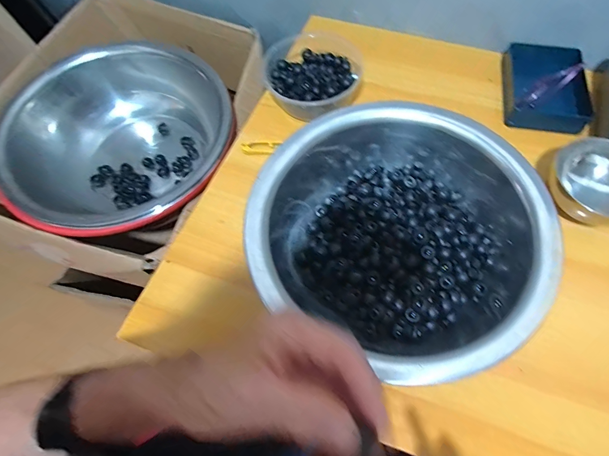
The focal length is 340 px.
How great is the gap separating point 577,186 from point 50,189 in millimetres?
793

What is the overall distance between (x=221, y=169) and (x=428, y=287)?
31.0cm

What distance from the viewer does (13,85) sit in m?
0.583

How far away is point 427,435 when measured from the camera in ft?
1.047

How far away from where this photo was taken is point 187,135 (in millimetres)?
643

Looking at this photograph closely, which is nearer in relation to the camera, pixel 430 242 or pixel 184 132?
pixel 430 242

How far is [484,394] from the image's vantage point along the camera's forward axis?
1.083 feet

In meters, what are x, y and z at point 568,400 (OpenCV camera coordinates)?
(0.262, 0.171, 0.313)

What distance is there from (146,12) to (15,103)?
28.2 cm

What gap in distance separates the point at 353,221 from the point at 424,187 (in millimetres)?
93

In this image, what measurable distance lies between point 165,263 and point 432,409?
337 millimetres

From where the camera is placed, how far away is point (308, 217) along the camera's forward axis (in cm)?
41.4

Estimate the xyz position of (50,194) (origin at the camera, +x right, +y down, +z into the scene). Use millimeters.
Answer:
(-410, -54, 614)

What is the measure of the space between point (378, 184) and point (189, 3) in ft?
2.846

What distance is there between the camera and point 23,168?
59.3 centimetres

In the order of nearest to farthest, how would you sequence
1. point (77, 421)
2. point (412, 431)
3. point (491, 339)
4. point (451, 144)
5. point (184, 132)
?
1. point (77, 421)
2. point (491, 339)
3. point (412, 431)
4. point (451, 144)
5. point (184, 132)

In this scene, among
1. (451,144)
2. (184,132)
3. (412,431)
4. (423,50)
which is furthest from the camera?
(184,132)

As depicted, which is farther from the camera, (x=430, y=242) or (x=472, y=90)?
(x=472, y=90)

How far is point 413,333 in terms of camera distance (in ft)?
1.071

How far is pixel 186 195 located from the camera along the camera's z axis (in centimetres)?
50.1

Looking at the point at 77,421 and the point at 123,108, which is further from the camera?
the point at 123,108

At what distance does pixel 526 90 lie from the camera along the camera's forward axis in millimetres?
455

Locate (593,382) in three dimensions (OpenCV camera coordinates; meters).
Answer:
(0.295, 0.158, 0.320)
